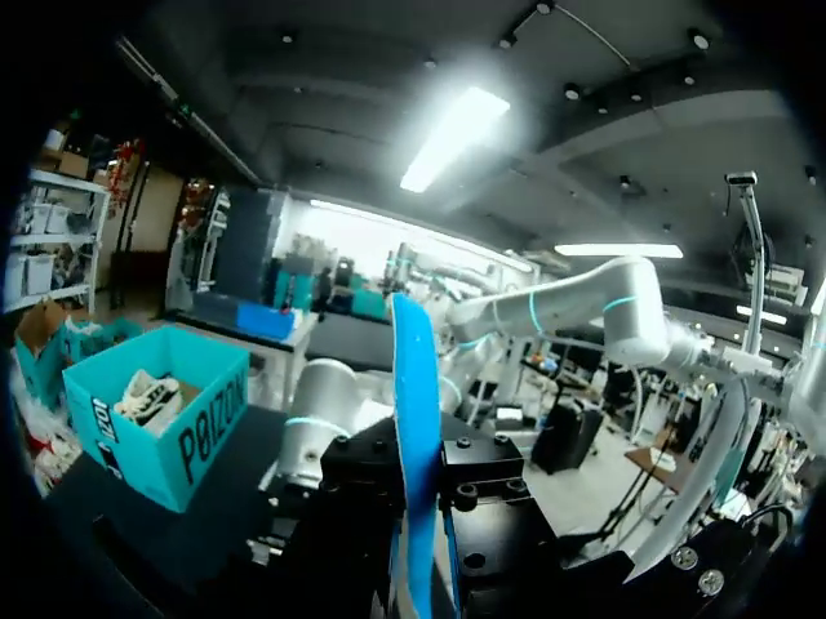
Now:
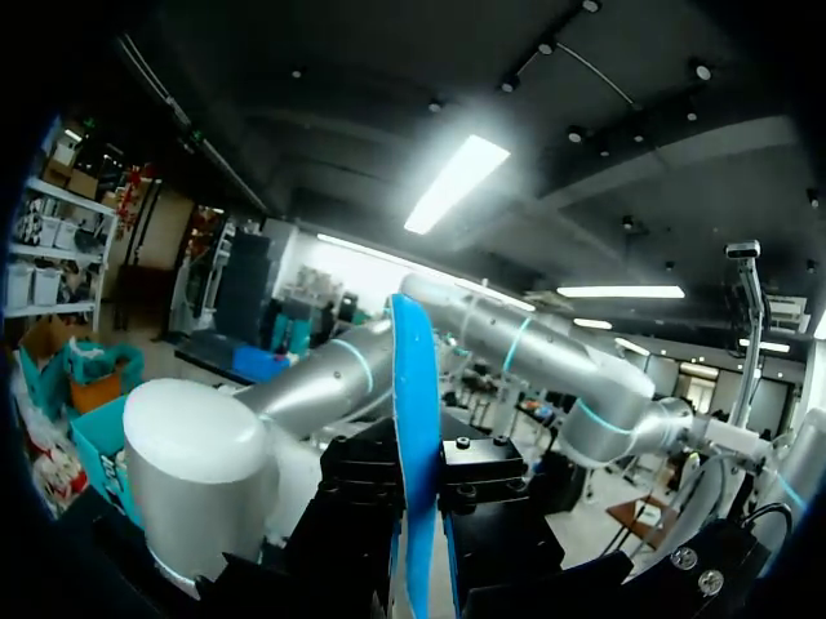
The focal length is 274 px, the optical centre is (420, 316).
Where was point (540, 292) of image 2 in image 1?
[536, 251]
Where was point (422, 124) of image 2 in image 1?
[417, 81]
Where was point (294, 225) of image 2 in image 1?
[287, 192]
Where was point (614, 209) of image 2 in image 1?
[612, 168]
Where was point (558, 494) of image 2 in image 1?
[566, 449]
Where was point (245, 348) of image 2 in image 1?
[249, 305]
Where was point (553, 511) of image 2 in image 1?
[560, 468]
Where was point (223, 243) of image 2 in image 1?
[217, 213]
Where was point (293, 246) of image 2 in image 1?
[287, 214]
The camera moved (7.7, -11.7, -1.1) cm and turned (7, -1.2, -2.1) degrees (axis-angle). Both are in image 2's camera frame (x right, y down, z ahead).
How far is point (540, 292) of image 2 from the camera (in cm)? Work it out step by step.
Same point in image 1: (536, 251)
Lens distortion: too large to triangulate
Depth ≈ 472.4 cm
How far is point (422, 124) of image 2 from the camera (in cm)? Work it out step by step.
Same point in image 1: (417, 81)
Lens distortion: too large to triangulate
Depth ≈ 209.6 cm
